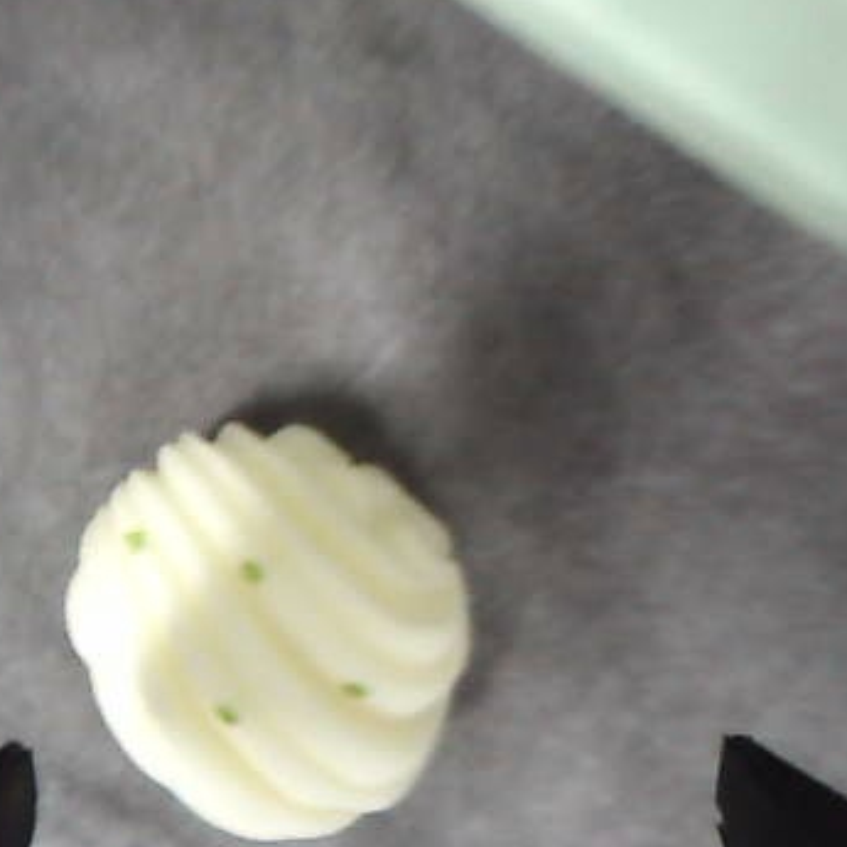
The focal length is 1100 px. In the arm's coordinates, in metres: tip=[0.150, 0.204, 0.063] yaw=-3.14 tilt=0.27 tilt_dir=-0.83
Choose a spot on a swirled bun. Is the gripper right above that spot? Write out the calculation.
Swirled bun: pixel (273, 634)
Going straight down, the gripper lands at: (405, 729)
Gap right in the picture ≈ -0.015 m
Gap up in the picture ≈ 0.013 m
Picture right, in the arm's axes = (cos(yaw), sin(yaw)) = (cos(-3.14), sin(-3.14)) = (-1.000, -0.002)
Picture up, in the arm's axes = (-sin(yaw), cos(yaw)) = (0.002, -1.000)
Move = gap right * picture right + gap up * picture up = -0.015 * (-1.000, -0.002) + 0.013 * (0.002, -1.000) = (0.015, -0.013) m
Target = tip + move = (0.150, 0.204) + (0.015, -0.013) = (0.165, 0.191) m
Length of the move = sqrt(0.015^2 + (-0.013)^2) = 0.01985 m
Lined up (within 0.02 m)? 0.01985 < 0.02, so yes
